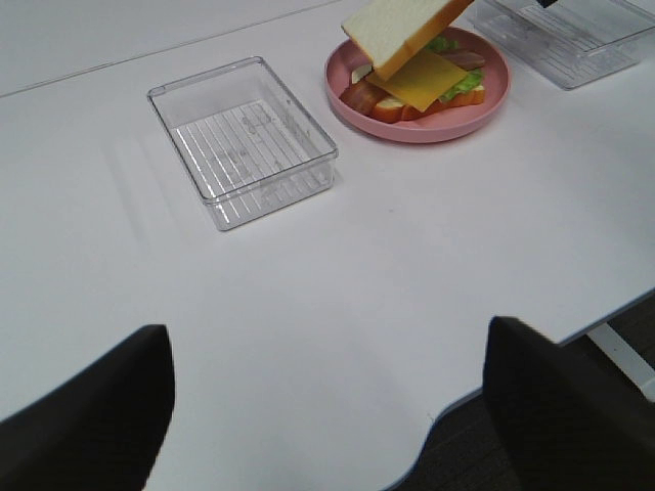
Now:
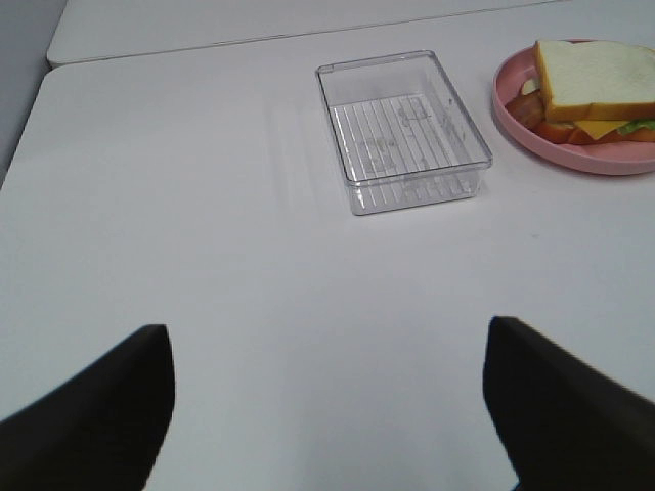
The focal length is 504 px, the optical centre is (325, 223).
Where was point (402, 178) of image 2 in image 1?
[259, 184]
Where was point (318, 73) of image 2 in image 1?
[150, 97]
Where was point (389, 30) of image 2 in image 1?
[216, 42]
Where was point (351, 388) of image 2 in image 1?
[254, 403]
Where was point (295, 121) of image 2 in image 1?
[138, 150]
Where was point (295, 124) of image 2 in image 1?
[138, 153]
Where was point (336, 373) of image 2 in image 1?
[236, 394]
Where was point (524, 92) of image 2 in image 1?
[353, 81]
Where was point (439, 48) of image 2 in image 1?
[267, 52]
